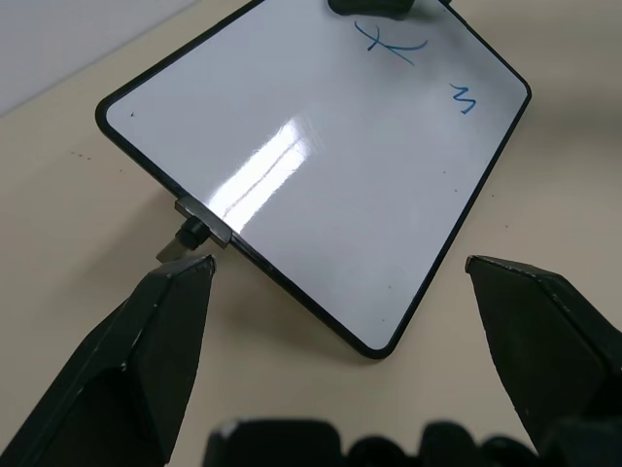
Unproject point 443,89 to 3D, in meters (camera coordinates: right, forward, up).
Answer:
(0.101, 0.288, 0.114)

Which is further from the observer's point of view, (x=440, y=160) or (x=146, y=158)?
(x=440, y=160)

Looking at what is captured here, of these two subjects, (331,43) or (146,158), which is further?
(331,43)

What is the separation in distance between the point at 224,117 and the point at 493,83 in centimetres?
22.7

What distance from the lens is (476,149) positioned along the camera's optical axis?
279mm

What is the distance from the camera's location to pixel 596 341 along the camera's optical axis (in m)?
0.062

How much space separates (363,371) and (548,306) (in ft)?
0.483

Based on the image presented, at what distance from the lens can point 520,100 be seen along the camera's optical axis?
31.3 cm

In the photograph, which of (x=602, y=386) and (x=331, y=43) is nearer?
(x=602, y=386)

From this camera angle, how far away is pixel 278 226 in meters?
0.213

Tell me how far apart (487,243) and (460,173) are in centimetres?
5.5

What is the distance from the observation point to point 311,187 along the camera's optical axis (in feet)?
0.743

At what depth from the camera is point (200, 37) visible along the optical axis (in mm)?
223

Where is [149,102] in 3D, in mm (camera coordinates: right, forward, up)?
(-84, 198, 71)

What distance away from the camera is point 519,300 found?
0.080 meters

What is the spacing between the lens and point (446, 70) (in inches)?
11.59

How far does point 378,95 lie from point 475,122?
0.083 metres

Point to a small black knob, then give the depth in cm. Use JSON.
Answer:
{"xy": [193, 233], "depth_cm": 19.6}
